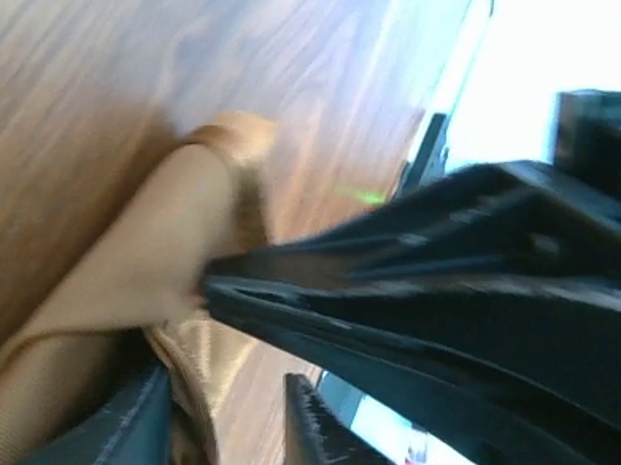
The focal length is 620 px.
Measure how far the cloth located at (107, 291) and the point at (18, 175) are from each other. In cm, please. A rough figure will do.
Approx. 3 cm
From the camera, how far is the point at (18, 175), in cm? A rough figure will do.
Approx. 12 cm
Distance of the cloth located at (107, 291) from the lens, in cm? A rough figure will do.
Approx. 14 cm
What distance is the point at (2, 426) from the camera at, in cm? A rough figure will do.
Approx. 12 cm
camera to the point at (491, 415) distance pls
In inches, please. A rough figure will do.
Approx. 5 in
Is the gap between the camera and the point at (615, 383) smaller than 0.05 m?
Nope
